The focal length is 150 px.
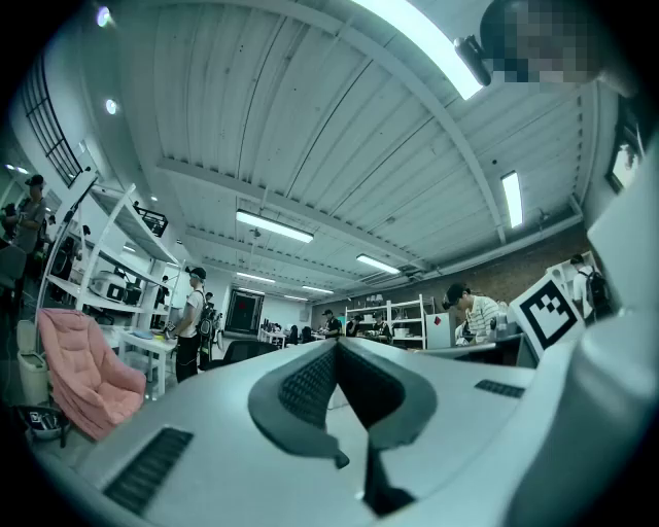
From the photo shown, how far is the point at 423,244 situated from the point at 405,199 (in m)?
1.455

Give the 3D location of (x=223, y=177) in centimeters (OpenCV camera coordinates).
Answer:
(-149.5, -117.8, 172.9)

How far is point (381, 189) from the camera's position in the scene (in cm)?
196.2

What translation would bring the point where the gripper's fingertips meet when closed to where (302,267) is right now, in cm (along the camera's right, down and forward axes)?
(-83.4, 6.5, 408.6)

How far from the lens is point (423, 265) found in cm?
374.8

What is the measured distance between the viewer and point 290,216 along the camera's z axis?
2572 mm

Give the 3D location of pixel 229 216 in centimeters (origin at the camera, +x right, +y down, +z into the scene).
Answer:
(-200.8, -89.9, 263.5)

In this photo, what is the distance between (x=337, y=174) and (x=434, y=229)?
2042 mm

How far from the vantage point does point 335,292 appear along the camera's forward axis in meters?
4.968

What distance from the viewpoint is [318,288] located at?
4939 millimetres

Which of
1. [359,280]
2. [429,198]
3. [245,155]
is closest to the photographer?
[245,155]

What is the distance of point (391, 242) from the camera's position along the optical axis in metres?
3.104

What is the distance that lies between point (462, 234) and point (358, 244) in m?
2.182

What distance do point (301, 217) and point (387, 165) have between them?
1398 mm

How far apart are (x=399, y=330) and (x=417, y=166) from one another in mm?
3696

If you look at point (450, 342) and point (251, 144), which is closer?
point (251, 144)

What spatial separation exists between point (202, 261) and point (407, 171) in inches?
218.86

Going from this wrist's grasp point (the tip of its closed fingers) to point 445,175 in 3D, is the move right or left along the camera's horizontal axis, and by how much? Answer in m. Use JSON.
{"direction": "right", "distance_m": 1.437}

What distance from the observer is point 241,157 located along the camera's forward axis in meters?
1.566

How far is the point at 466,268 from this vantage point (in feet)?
10.028

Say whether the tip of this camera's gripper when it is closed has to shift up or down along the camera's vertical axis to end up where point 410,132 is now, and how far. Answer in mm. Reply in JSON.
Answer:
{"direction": "up", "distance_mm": 1390}

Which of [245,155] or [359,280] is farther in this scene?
[359,280]

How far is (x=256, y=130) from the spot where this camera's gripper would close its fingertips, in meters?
2.050

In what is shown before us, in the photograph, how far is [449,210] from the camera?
2.099m

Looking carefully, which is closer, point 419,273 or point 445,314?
point 445,314

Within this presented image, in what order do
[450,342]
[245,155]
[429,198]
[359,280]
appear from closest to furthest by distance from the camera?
[245,155]
[429,198]
[450,342]
[359,280]

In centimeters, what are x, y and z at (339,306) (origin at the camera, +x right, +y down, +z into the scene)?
(22.4, 142.4, 496.6)
